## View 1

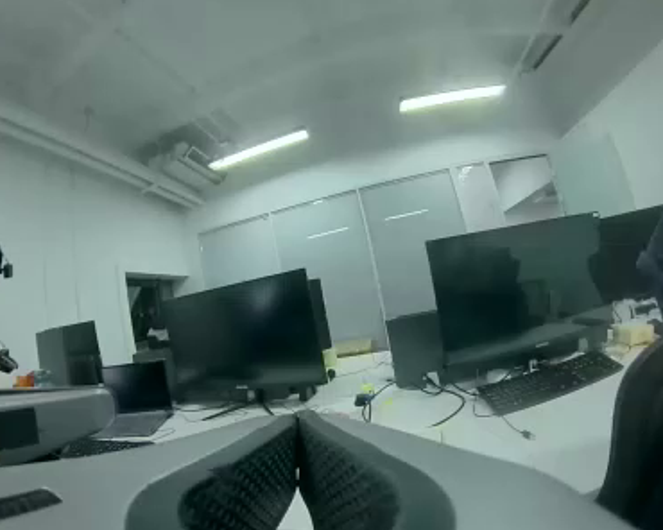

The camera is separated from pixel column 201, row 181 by 3.7 m.
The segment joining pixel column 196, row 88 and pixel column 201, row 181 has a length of 1.4 m.
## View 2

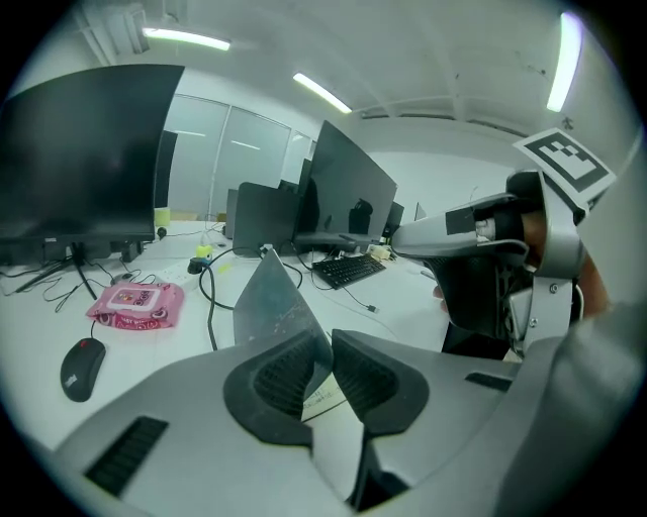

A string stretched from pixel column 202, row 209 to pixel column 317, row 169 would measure 2.8 m.
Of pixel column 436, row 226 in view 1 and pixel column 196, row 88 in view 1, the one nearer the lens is pixel column 196, row 88 in view 1.
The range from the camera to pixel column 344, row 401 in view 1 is 0.8 m.
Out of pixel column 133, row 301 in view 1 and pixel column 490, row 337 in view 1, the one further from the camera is pixel column 133, row 301 in view 1.
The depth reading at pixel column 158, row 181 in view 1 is 3.0 m.
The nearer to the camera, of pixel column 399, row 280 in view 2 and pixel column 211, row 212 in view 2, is pixel column 399, row 280 in view 2.
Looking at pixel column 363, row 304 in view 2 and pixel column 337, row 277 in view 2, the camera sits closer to pixel column 363, row 304 in view 2.
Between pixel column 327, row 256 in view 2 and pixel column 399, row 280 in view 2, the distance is 0.4 m.
